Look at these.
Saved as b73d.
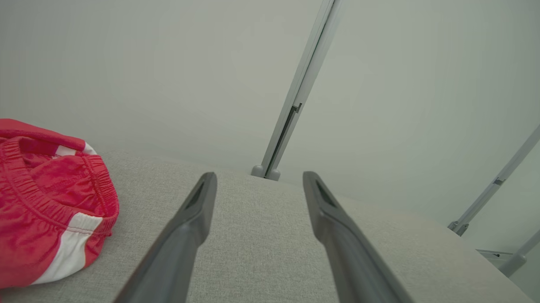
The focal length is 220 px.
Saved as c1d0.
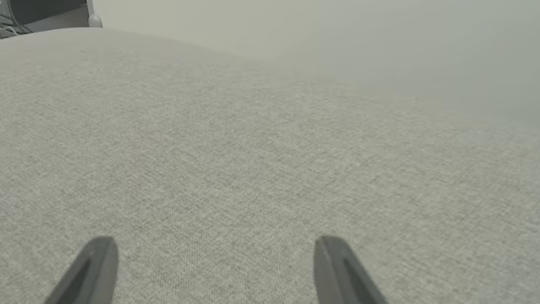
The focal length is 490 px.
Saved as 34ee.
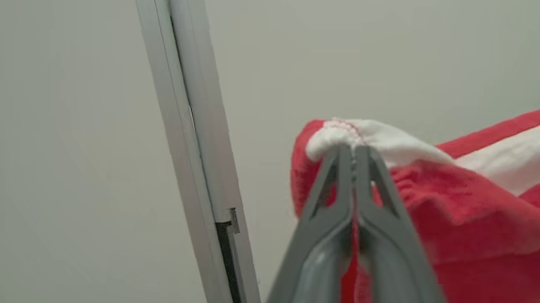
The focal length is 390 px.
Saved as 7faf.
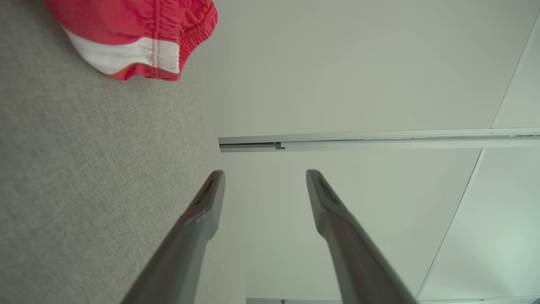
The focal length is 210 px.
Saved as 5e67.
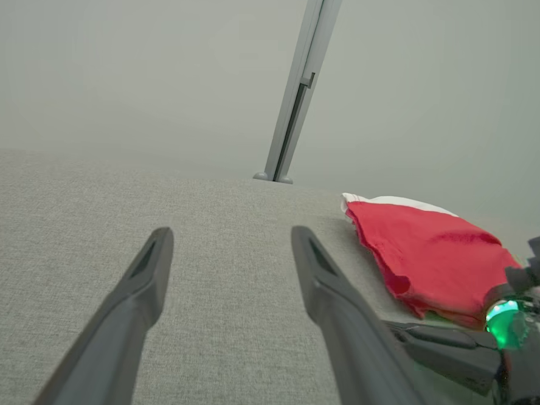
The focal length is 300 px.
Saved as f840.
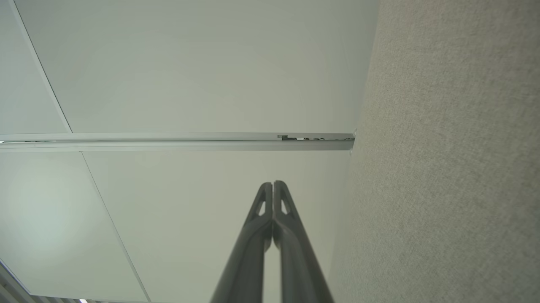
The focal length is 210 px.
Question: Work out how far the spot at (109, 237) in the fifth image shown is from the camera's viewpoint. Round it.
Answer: 26 centimetres

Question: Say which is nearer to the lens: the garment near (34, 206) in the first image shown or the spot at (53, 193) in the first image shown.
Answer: The garment near (34, 206) in the first image shown

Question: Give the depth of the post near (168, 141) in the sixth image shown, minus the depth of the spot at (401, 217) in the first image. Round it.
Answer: 20 centimetres

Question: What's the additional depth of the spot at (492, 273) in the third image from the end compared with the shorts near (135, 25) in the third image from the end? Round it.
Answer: 99 centimetres

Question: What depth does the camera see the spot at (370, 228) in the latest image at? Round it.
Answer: 30 centimetres

